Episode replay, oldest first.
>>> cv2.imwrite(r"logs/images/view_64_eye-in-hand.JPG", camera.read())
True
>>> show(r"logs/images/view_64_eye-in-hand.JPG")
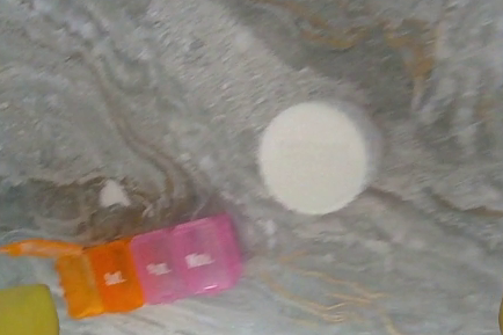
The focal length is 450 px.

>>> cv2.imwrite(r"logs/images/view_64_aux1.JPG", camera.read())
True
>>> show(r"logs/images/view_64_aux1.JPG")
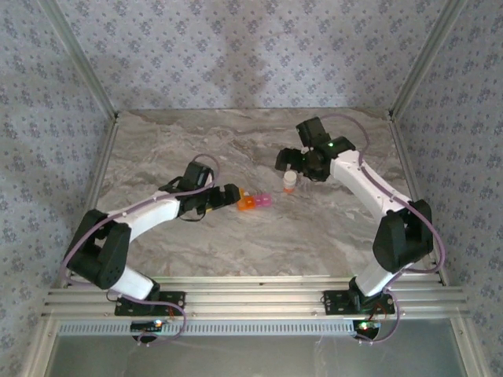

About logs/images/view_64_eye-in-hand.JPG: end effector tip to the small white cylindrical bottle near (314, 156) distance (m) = 0.07
